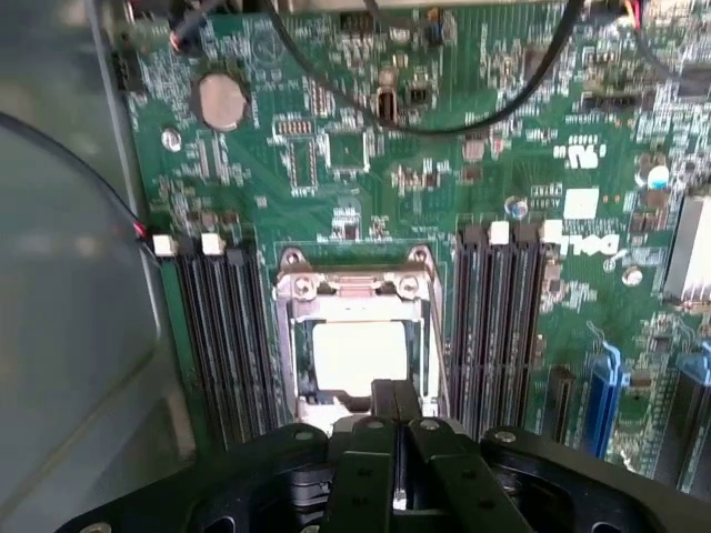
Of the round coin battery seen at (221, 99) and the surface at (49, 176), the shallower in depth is the surface at (49, 176).
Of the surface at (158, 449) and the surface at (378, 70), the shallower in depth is the surface at (378, 70).
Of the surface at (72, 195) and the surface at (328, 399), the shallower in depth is the surface at (72, 195).
